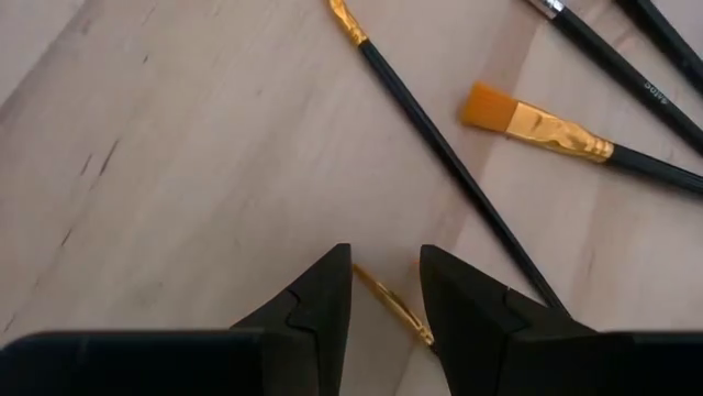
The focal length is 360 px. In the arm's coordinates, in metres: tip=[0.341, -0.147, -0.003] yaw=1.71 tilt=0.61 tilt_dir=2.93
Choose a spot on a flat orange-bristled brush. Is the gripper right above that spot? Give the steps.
Flat orange-bristled brush: at (537, 121)
Spot straight below the gripper: (383, 263)
Offset right in the image ≈ 0.055 m
Offset up in the image ≈ 0.050 m
Image right, in the arm's axes = (cos(yaw), sin(yaw)) = (cos(1.71), sin(1.71)) = (-0.139, 0.990)
Image up, in the arm's axes = (-sin(yaw), cos(yaw)) = (-0.990, -0.139)
Move = offset right × image right + offset up × image up = 0.055 × (-0.139, 0.990) + 0.050 × (-0.990, -0.139) = (-0.057, 0.048) m
Goal = tip + move = (0.341, -0.147) + (-0.057, 0.048) = (0.284, -0.099) m
Distance to move = √((-0.057)² + 0.048²) = 0.075 m
Lined up (within 0.02 m)? 0.075 ≥ 0.02, so no
